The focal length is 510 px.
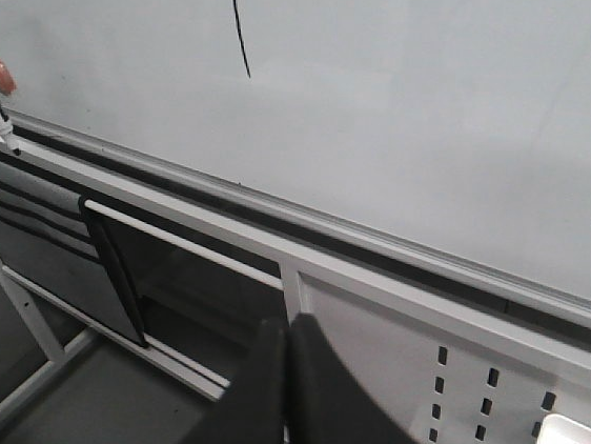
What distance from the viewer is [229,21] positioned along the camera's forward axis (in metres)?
0.331

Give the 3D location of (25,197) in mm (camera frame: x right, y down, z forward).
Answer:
(-367, -34, 703)

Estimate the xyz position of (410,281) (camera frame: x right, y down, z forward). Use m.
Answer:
(0.088, 0.045, 0.396)

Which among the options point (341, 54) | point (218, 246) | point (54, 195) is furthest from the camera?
point (54, 195)

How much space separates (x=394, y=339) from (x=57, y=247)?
21.06 inches

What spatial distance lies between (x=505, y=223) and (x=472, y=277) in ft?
0.157

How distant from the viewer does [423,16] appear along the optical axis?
0.260 meters

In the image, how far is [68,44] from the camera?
444 millimetres

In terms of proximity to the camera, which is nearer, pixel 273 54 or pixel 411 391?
pixel 273 54

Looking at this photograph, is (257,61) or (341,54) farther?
(257,61)

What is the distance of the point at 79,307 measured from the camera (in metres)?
0.877

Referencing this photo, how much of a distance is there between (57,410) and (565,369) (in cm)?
123.9

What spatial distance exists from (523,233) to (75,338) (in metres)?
1.249

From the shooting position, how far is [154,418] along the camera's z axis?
121.6cm

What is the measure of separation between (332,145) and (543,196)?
0.131 m

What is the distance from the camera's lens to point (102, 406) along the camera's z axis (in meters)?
1.255

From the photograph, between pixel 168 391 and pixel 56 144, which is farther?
pixel 168 391

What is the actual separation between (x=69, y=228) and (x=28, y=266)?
28.4cm

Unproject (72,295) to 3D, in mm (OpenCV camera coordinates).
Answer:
(-368, 120, 853)

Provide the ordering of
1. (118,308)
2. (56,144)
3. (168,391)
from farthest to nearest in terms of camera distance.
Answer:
(168,391), (118,308), (56,144)

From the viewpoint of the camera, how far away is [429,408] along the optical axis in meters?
0.478

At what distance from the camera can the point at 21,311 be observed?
1.137 metres

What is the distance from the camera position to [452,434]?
1.582ft
